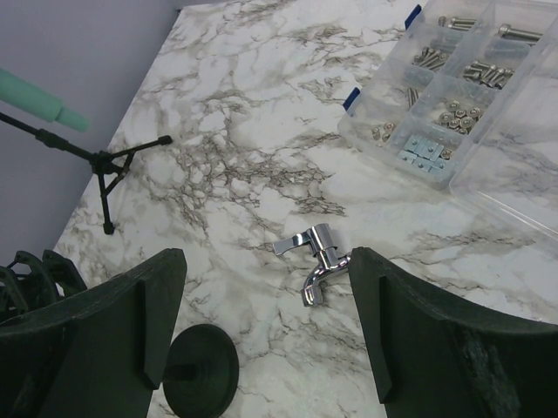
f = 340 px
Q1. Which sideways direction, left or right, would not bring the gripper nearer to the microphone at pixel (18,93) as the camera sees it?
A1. right

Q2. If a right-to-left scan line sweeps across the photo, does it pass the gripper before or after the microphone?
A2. before

